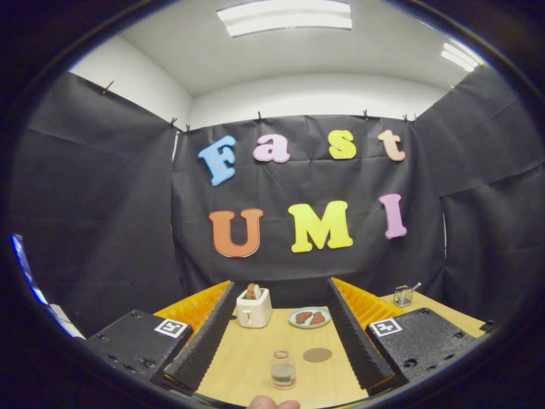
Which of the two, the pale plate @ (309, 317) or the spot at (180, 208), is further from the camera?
the spot at (180, 208)
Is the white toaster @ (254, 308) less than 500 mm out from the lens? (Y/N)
N
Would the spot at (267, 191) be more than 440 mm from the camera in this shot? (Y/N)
Y
